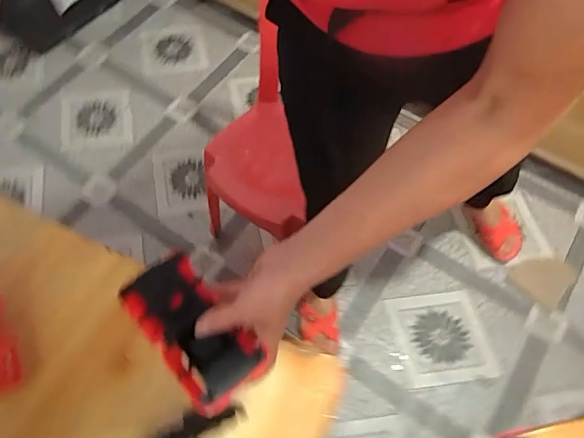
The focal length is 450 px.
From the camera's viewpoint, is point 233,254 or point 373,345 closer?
point 373,345

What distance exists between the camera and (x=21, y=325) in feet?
1.95

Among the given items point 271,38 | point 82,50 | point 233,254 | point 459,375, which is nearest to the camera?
point 271,38

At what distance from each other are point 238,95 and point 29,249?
967 millimetres

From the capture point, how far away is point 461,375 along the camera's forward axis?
1.07 m

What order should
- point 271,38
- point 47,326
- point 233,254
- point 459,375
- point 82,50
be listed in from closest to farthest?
point 47,326
point 271,38
point 459,375
point 233,254
point 82,50

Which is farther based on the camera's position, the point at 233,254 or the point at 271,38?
the point at 233,254

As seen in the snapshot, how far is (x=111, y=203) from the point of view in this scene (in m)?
1.29

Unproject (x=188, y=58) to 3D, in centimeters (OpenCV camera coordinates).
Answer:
(-35.1, -54.7, 154.4)

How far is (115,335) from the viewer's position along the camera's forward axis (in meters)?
0.60

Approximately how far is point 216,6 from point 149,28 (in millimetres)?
249

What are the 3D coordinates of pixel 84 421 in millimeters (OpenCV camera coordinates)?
(-244, 238, 534)

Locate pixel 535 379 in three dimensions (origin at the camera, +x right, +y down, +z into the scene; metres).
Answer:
(0.586, 0.386, 1.091)

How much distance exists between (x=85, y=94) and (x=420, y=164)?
1409 millimetres

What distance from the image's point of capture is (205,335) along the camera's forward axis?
44.4cm

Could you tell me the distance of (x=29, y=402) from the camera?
0.55 meters

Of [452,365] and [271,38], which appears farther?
[452,365]

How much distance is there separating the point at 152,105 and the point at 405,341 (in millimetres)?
1044

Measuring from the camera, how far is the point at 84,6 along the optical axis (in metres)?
1.54

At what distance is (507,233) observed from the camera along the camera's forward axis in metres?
1.17

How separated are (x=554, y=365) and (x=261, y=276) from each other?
1004 millimetres

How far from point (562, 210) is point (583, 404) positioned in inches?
20.24

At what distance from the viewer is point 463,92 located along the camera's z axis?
0.33 m
